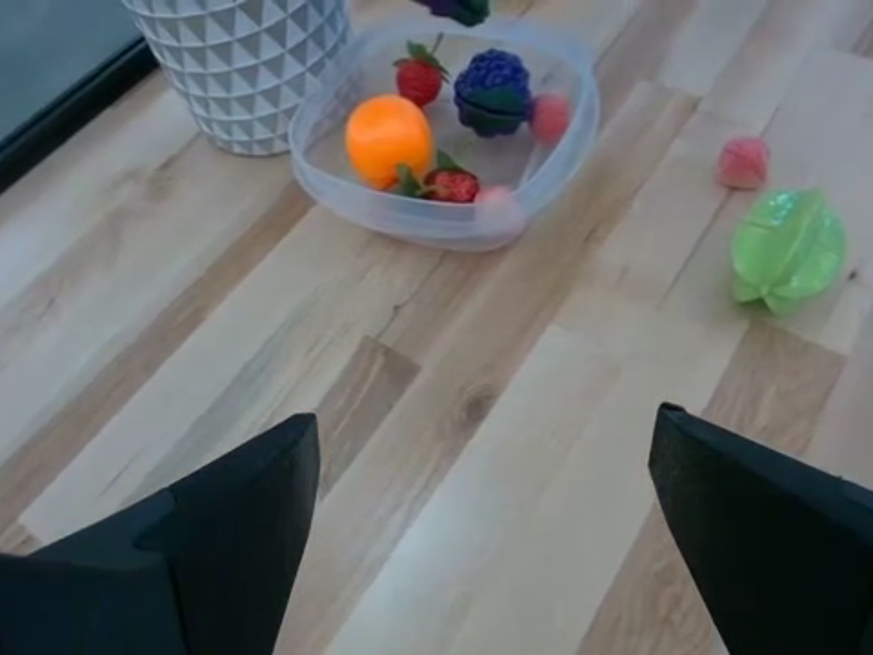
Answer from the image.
How far past the fingertips, in the pointing direction, is the orange fruit?
=> 26 centimetres
How far would my fingertips travel in a straight line to get to the white patterned pot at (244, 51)?
=> 32 centimetres
In the wrist view, how should the gripper be shifted to sit in line with the orange fruit?
=> Left by 3 centimetres; up by 5 centimetres
